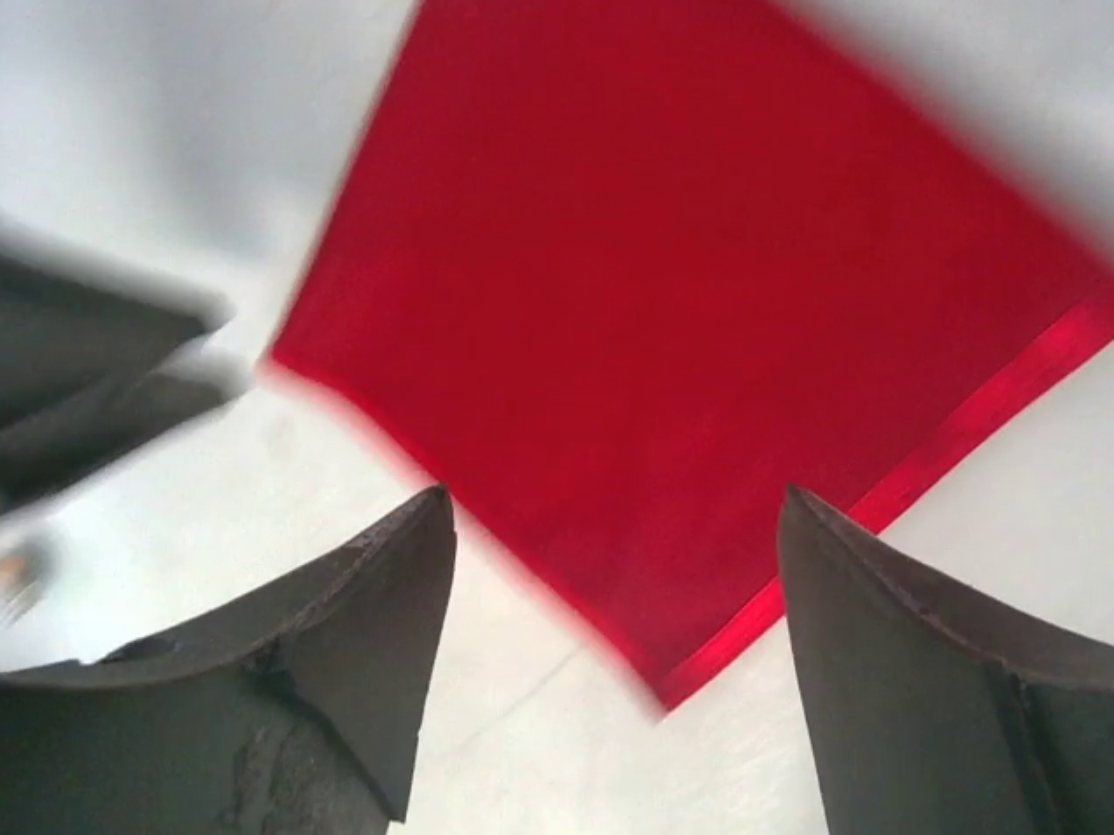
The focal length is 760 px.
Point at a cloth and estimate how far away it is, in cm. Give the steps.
Pixel: (685, 291)
Opposite edges: (402, 53), (909, 503)
Apparent size = √((909 − 402)² + (503 − 53)²) = 678 px
Physical size ≈ 24.3 cm
Distance from the camera = focal length × physical size / apparent size = 760 × 24.3 / 678 = 27.2 cm
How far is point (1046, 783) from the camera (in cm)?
5.7
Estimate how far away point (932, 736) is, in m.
0.076
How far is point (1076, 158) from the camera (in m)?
0.206
